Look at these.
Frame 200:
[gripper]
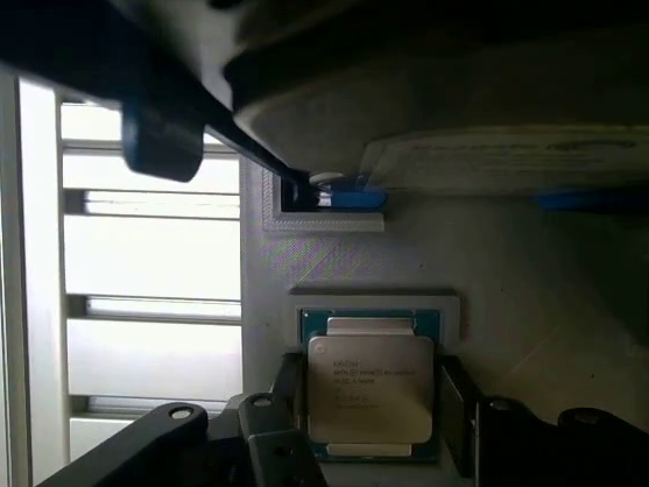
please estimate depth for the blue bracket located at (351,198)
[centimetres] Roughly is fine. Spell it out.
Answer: fifteen centimetres
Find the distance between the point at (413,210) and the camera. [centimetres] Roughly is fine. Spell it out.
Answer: sixteen centimetres
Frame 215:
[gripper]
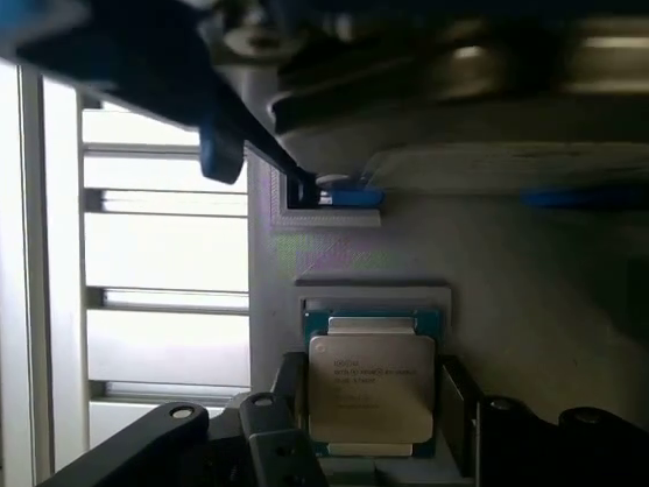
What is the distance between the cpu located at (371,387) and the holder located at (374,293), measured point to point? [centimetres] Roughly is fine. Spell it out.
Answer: four centimetres
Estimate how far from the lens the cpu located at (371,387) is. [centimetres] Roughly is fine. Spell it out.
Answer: fourteen centimetres
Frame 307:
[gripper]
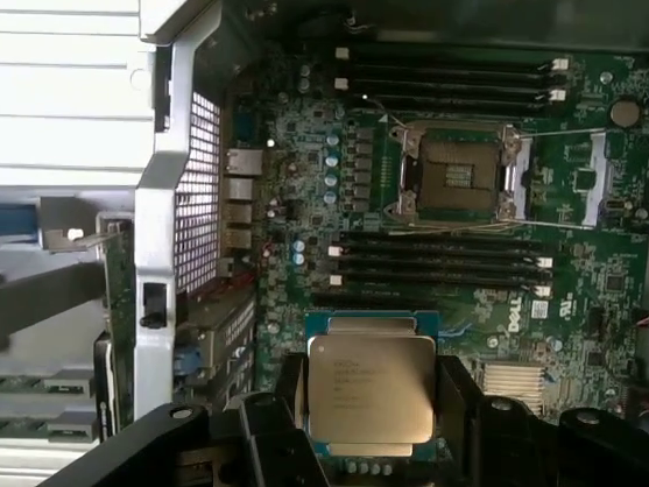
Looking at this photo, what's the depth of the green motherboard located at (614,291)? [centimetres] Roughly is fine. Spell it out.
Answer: thirty-four centimetres
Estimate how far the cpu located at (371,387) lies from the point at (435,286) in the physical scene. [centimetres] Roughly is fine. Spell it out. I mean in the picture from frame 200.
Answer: four centimetres
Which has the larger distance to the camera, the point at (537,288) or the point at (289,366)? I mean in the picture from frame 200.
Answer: the point at (537,288)
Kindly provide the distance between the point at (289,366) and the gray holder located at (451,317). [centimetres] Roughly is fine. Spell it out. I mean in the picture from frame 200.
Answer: six centimetres
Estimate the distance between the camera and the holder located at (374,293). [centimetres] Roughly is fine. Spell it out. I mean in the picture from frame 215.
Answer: seventeen centimetres
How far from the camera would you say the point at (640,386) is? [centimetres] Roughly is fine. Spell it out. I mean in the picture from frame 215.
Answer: seventeen centimetres
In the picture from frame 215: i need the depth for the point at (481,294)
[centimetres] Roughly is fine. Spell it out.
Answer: seventeen centimetres
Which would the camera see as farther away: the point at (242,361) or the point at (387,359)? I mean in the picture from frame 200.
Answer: the point at (242,361)
